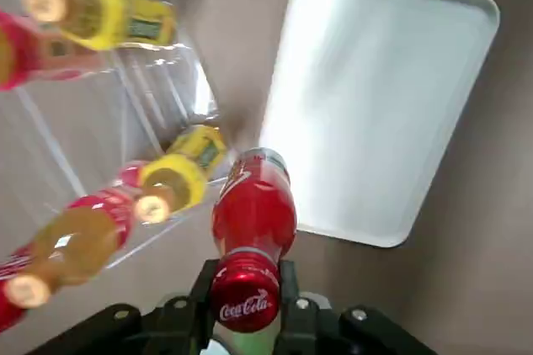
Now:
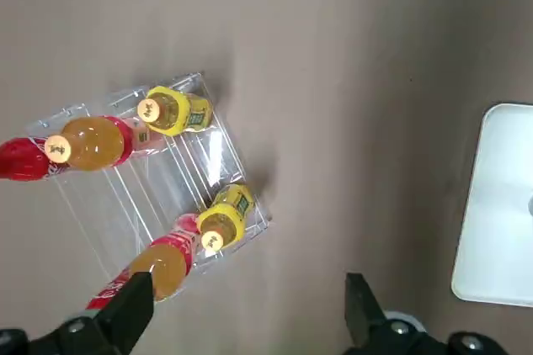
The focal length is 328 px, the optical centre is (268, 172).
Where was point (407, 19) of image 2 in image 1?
out of view
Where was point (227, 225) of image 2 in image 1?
[177, 187]
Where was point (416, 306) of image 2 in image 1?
[405, 280]
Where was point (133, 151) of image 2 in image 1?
[41, 71]
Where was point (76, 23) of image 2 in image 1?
out of view
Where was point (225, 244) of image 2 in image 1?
[173, 210]
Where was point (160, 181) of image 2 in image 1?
[107, 113]
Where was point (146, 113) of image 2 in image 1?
[40, 6]
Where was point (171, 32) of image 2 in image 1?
out of view
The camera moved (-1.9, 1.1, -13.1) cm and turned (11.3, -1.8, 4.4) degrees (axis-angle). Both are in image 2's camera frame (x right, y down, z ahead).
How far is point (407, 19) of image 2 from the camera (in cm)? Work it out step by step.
Match in image 1: out of view, so can't triangulate
Depth by eye ≈ 56.0 cm
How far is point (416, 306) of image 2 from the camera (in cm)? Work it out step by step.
Match in image 1: (405, 280)
Lens distortion: small
Without the rotation = (405, 280) rotated by (-11.3, 1.8, -4.4) degrees = (442, 347)
Parallax in y = 347 - 306 = 41 px
Pixels from centre = 347 - 172 = 175 px
Depth = (focal length · move down - pixels from centre · move ahead) / parallax = (328 · 1.1 - 175 · (-13.1)) / 41 = (360.8 - (-2292.5)) / 41 = 2653.3 / 41 = 64.7 cm
